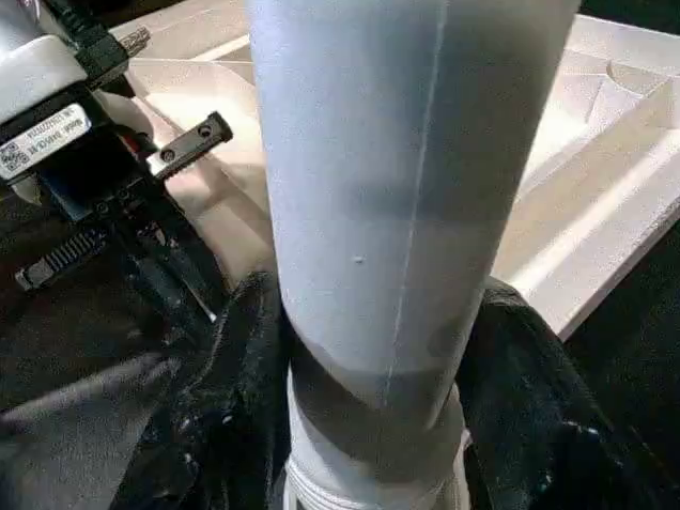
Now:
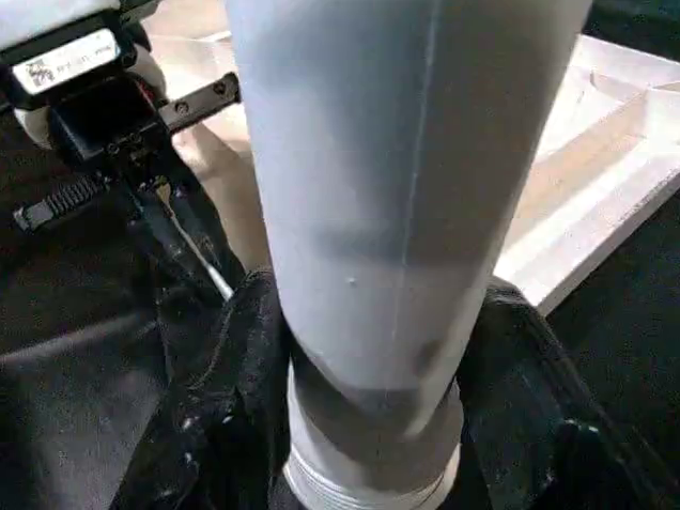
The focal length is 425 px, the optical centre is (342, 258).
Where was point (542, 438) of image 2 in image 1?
on the gripper
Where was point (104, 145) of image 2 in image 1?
[93, 205]
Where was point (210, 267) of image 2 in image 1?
[210, 313]
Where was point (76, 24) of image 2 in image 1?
[44, 103]
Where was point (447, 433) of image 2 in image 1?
on the gripper
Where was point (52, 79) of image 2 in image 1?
[26, 162]
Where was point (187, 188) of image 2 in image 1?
[180, 238]
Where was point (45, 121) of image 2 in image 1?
[34, 184]
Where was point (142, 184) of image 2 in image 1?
[139, 231]
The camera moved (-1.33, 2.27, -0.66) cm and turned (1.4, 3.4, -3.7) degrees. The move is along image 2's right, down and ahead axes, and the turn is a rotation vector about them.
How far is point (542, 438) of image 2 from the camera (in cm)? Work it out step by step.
In image 1: it moves with the camera, so can't triangulate
Estimated depth ≈ 6.7 cm
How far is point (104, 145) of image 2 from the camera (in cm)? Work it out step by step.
In image 1: (93, 205)
Lens distortion: small
With the camera's turn undone = (93, 205) rotated by (-1.4, -3.4, 3.7) degrees = (63, 196)
Disparity in y = 196 - 145 = 51 px
Pixels from centre = 196 - 258 = -62 px
Depth = (focal length * move down - pixels from centre * move ahead) / disparity = (425 * 2.27 - (-62) * (-0.66)) / 51 = (964.75 - 40.92) / 51 = 923.83 / 51 = 18.1 cm
